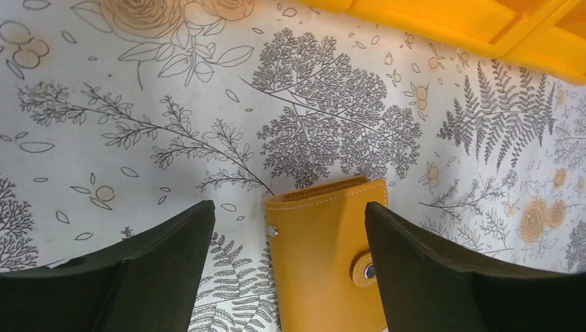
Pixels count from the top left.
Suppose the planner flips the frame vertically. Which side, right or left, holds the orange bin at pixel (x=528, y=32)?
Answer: right
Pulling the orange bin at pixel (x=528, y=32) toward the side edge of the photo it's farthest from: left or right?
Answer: left
